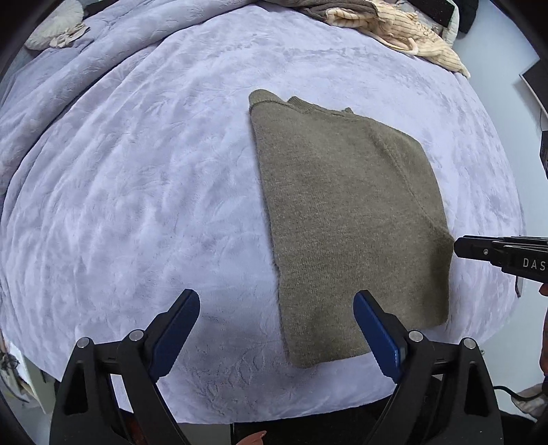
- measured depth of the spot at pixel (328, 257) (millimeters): 166
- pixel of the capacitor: not in the image
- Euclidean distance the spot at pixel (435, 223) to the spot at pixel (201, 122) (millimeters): 303
